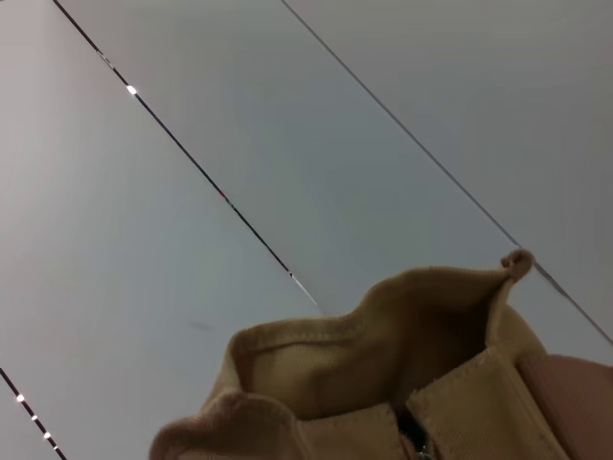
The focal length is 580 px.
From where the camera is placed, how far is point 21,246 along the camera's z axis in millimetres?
813

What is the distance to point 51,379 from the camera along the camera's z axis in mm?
761

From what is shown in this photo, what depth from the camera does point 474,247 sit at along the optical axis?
653 millimetres

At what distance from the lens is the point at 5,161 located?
0.808 meters

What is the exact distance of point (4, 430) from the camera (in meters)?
0.725

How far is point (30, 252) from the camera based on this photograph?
81.1 cm

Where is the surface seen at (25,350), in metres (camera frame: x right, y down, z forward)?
(-0.377, 0.156, 0.768)

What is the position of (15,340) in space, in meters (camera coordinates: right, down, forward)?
(-0.390, 0.144, 0.770)

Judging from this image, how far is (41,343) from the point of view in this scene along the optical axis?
776mm

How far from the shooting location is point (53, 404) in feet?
2.465

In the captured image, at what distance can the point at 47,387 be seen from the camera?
756 millimetres
